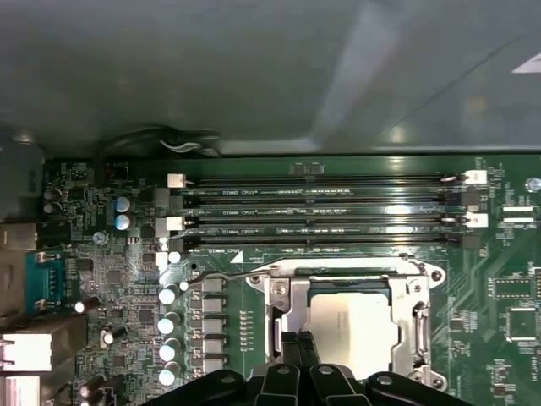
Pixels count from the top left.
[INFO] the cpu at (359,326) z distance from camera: 166 mm
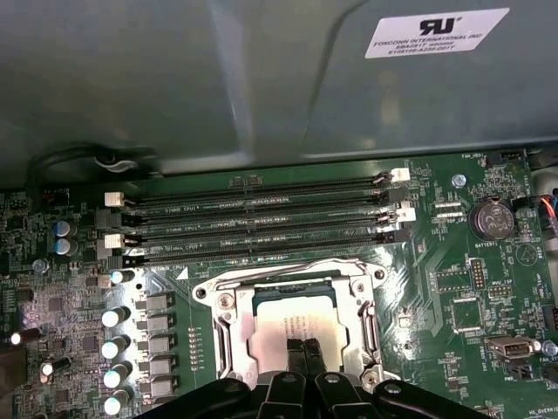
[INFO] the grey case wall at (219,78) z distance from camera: 103 mm
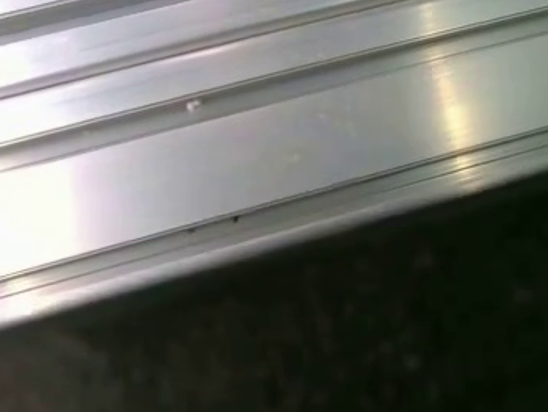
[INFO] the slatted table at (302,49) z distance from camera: 209 mm
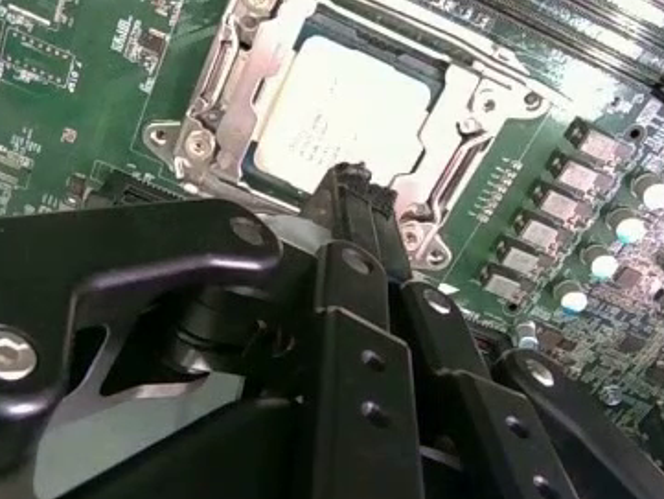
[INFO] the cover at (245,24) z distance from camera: 199 mm
